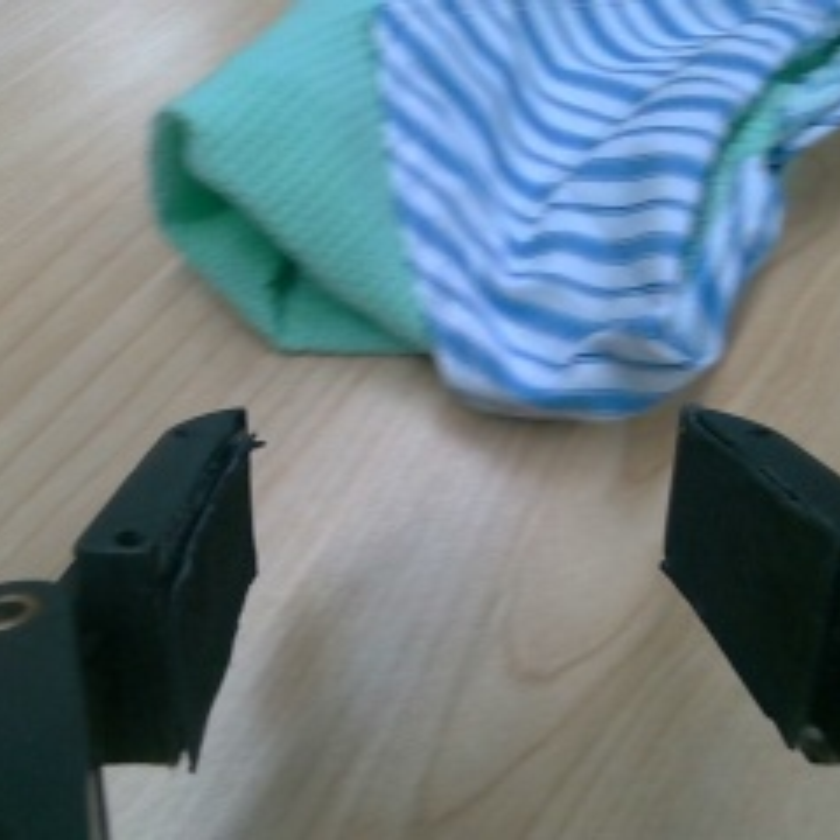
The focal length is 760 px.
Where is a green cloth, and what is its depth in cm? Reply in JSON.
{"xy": [271, 155], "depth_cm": 14.2}
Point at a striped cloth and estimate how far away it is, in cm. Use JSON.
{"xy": [600, 120], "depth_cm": 17.2}
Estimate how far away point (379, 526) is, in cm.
14.3
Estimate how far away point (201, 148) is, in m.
0.139
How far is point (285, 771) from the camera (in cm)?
12.4
